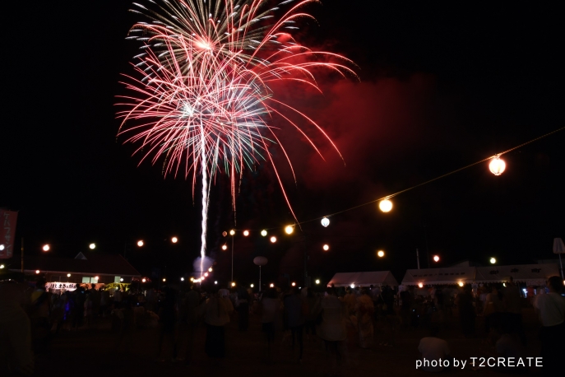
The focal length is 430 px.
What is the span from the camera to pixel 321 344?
12.1 metres

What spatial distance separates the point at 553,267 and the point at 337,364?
25.3 metres

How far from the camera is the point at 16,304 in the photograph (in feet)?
17.8

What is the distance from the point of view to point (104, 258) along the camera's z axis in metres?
44.7

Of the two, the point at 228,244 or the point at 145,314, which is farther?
the point at 228,244

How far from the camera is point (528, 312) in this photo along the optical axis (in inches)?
1022

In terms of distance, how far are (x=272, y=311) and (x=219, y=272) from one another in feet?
151

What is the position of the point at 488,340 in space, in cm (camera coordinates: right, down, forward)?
(514, 379, 1086)

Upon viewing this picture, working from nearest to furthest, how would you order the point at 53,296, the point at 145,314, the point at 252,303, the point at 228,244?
the point at 145,314 → the point at 53,296 → the point at 252,303 → the point at 228,244

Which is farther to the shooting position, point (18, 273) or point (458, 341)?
point (458, 341)

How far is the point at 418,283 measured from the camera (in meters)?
31.4

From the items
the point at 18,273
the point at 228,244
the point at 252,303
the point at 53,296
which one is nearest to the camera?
the point at 18,273

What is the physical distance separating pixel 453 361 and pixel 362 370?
1.89 metres

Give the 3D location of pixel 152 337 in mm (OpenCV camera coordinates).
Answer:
(-4269, 4904, 14273)

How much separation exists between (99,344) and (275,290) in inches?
235

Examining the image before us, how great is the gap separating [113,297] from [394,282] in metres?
20.0

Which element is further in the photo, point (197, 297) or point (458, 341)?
point (458, 341)

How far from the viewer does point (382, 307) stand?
1471cm

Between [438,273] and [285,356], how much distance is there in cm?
2300

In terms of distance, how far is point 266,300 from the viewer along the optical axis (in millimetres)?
10070

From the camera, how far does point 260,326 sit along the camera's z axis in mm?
19469

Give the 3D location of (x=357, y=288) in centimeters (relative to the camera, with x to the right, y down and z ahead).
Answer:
(532, 710, 3088)

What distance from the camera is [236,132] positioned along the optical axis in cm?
1923
